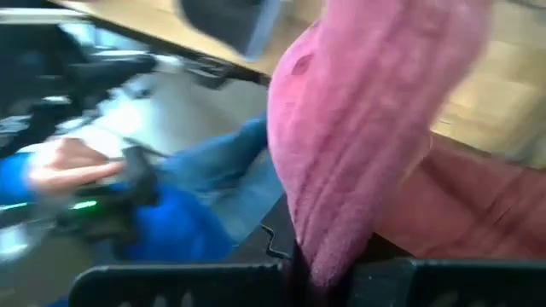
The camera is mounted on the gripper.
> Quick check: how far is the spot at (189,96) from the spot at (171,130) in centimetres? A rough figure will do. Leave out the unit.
41
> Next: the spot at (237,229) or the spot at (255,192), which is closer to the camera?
spot at (237,229)
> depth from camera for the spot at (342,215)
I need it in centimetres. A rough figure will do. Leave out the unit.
7
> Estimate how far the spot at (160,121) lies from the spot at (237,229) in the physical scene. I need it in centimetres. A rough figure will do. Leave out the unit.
157
